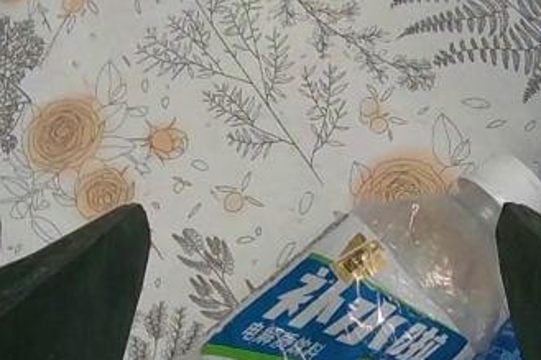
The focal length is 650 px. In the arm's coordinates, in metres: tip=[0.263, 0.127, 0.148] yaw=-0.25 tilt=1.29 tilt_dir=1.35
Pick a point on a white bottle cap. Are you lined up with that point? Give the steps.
White bottle cap: at (504, 178)
Spot straight below the gripper: (347, 280)
Gap right in the picture ≈ 0.056 m
Gap up in the picture ≈ 0.039 m
Picture right, in the arm's axes = (cos(yaw), sin(yaw)) = (cos(-0.25), sin(-0.25)) = (0.969, -0.247)
Picture up, in the arm's axes = (-sin(yaw), cos(yaw)) = (0.247, 0.969)
Move = gap right × picture right + gap up × picture up = 0.056 × (0.969, -0.247) + 0.039 × (0.247, 0.969) = (0.064, 0.024) m
New position = tip + move = (0.263, 0.127) + (0.064, 0.024) = (0.327, 0.151) m
Distance to move = √(0.064² + 0.024²) = 0.068 m
Lined up (within 0.02 m)? 0.068 ≥ 0.02, so no
